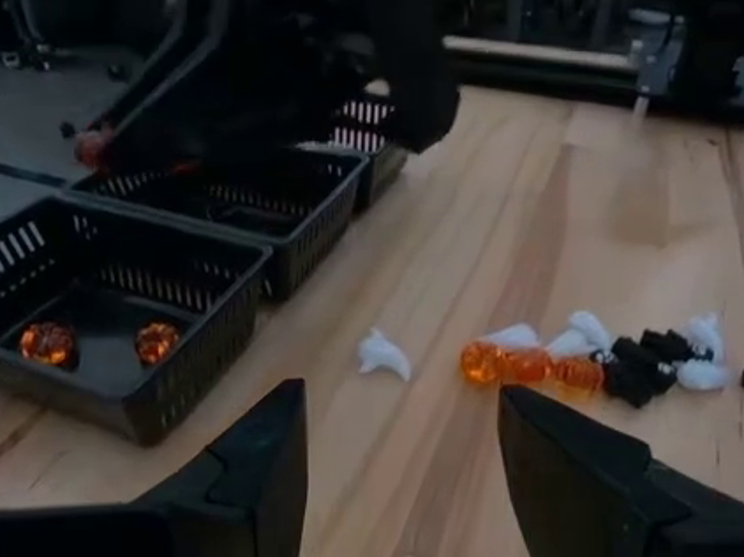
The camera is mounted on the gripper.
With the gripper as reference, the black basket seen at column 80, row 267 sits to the left.
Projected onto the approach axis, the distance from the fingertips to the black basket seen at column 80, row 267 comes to 23.3 cm.
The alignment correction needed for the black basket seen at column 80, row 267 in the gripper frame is 19.0 cm left and 3.4 cm down.
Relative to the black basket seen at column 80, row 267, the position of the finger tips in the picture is lower.
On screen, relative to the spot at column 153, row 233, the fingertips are lower.
